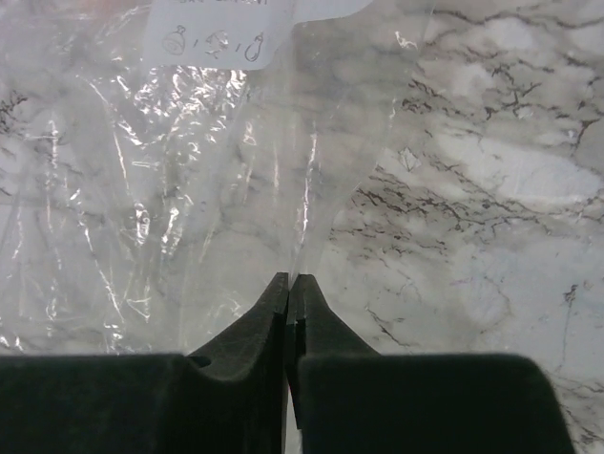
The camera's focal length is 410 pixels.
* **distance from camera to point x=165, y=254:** 25 cm
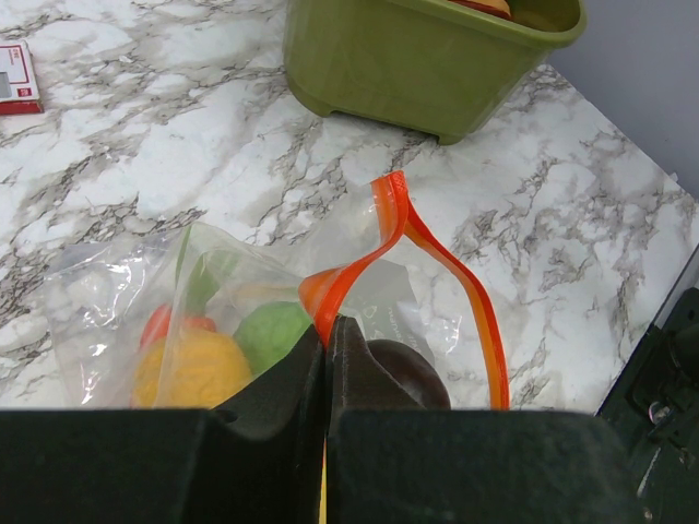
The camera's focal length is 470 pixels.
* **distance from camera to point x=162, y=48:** 48 cm
